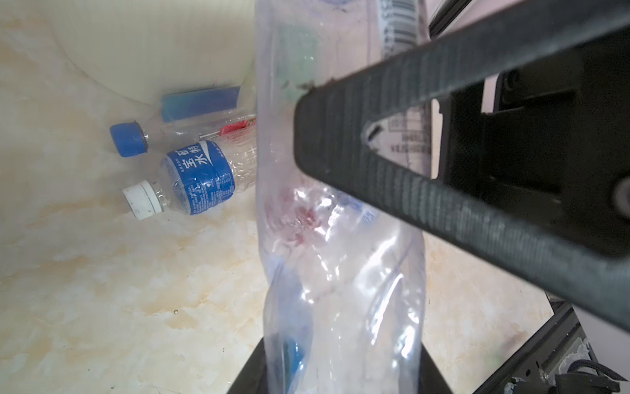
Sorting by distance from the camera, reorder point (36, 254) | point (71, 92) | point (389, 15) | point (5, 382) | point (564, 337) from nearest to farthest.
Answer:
point (389, 15) → point (5, 382) → point (36, 254) → point (71, 92) → point (564, 337)

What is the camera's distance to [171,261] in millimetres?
297

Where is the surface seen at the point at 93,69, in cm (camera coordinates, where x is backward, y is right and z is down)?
(-30.5, -22.8, -12.4)

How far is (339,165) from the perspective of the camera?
0.193ft

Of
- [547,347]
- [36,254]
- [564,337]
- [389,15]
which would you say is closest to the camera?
[389,15]

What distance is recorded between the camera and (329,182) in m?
0.06

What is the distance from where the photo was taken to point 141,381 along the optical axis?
0.843 ft

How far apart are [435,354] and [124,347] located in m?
0.38

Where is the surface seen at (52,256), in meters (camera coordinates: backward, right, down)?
(-0.261, -0.227, 0.048)

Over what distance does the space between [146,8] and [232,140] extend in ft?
0.41

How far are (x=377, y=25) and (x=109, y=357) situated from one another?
1.034 feet

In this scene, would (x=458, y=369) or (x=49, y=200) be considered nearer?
(x=49, y=200)

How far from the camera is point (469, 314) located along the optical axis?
1.475ft

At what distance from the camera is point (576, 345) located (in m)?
0.54

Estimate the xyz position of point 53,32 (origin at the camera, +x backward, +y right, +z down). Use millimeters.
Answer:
(-324, -283, -168)

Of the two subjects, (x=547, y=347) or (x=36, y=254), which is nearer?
(x=36, y=254)

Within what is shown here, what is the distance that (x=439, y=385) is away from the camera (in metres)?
0.07

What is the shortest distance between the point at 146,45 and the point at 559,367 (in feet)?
2.55

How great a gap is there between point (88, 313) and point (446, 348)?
0.44 meters

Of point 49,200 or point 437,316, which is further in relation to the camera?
point 437,316

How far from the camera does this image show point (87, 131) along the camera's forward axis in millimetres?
305

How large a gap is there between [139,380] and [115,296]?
72 mm

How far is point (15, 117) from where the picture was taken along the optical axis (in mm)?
284
